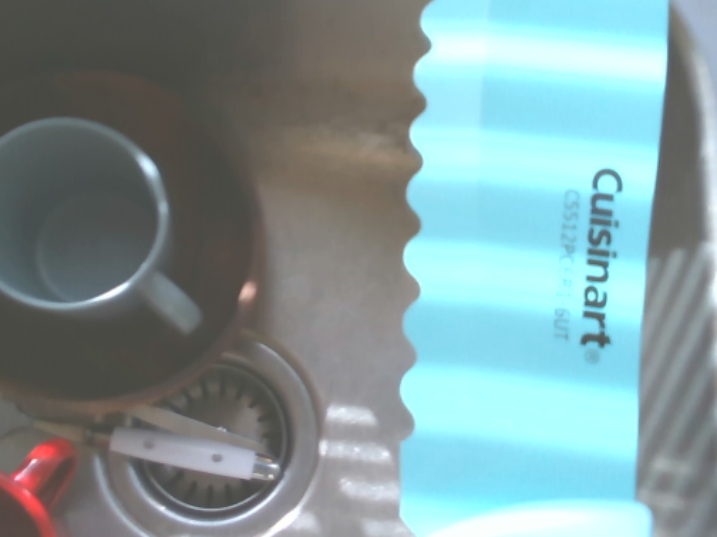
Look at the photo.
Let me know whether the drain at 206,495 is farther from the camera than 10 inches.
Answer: Yes
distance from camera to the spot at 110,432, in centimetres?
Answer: 44.1 centimetres
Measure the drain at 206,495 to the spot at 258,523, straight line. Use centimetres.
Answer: 4.0 centimetres
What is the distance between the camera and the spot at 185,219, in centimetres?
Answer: 45.5 centimetres
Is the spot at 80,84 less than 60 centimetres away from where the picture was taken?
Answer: Yes
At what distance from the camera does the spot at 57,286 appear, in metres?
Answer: 0.439 metres
